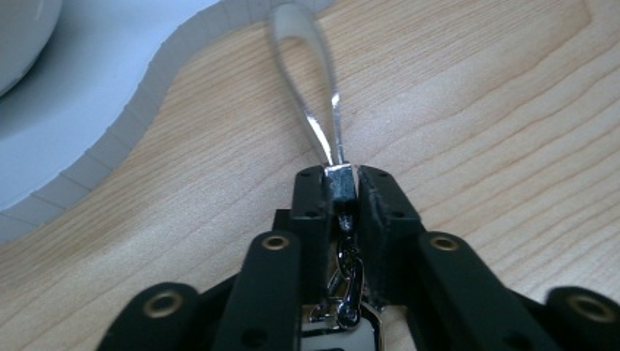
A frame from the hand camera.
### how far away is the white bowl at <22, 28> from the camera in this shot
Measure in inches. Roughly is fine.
4 in

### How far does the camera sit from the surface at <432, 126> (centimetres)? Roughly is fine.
13 cm

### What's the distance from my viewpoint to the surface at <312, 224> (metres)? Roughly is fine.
0.08 m

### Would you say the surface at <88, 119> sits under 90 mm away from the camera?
No

